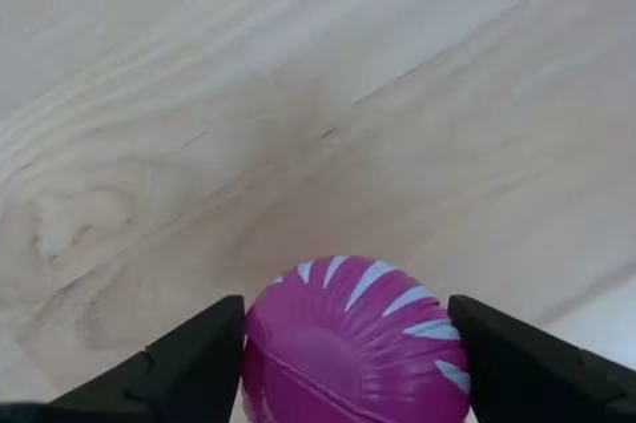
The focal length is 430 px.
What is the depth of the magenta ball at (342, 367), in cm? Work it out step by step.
Real size ~ 4.7 cm
Opposite edges: (244, 367), (466, 367)
Size in the image = 466 - 244 = 222 px
Distance = focal length * real size / size in the image = 430 * 4.7 / 222 = 9.1 cm
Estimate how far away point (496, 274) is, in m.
0.141
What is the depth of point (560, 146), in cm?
13.2
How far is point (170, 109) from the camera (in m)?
0.119
